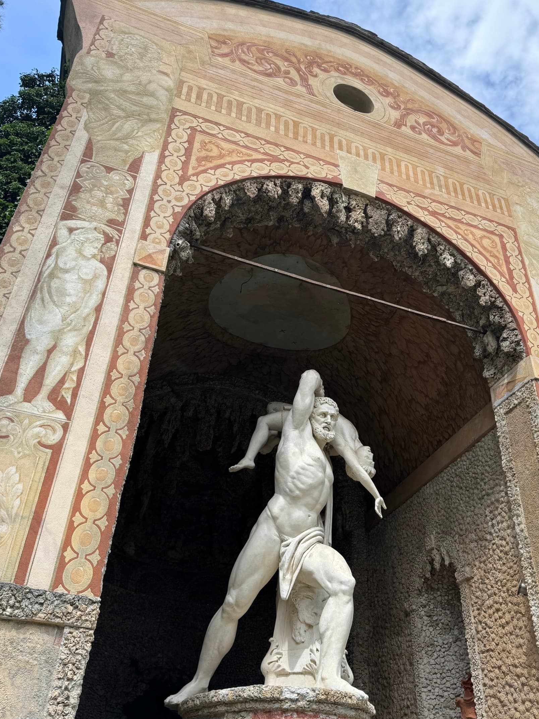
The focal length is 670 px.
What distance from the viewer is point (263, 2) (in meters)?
6.43

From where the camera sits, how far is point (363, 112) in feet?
21.0

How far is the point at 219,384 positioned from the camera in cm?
747

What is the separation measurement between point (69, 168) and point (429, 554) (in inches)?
164

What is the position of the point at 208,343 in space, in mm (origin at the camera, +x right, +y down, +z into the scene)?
(-638, -163, 7059)

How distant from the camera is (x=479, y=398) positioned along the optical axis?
18.0 feet

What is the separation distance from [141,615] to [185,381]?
2642mm

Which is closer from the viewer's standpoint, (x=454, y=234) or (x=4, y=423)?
(x=4, y=423)

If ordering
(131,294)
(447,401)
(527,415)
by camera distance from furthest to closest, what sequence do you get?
1. (447,401)
2. (527,415)
3. (131,294)

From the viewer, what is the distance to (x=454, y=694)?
17.2ft

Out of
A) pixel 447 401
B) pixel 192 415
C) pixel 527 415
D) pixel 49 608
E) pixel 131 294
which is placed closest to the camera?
pixel 49 608

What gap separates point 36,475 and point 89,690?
4.54 meters

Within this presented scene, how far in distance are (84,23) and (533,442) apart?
4603 millimetres

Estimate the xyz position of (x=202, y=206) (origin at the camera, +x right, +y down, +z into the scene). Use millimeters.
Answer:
(-462, -1055, 4751)

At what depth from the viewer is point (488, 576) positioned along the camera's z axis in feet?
16.0

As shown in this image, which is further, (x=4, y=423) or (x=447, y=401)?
(x=447, y=401)

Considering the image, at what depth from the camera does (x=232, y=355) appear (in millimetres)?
7242

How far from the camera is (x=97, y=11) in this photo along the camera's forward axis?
5536 mm

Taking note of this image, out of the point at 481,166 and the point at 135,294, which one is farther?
the point at 481,166

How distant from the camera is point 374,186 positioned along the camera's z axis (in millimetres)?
5485

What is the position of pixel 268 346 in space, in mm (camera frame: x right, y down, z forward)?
(-4, -135, 7186)

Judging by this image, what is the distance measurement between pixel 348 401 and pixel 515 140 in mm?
3140

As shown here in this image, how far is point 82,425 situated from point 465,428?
341 cm
